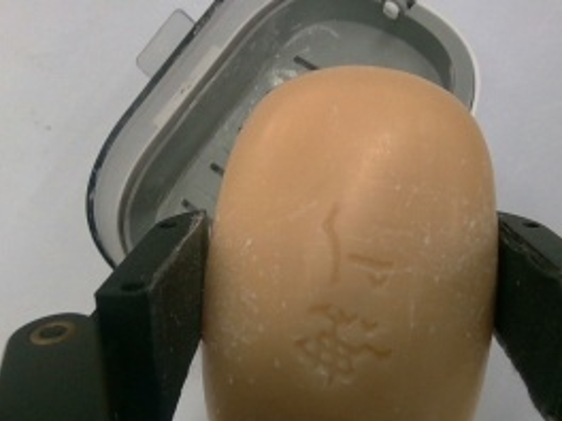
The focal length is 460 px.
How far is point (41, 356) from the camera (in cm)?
6.7
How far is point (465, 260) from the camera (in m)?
0.087
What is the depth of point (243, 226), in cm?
8.7
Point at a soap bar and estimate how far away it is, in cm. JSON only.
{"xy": [350, 271], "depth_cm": 8.0}
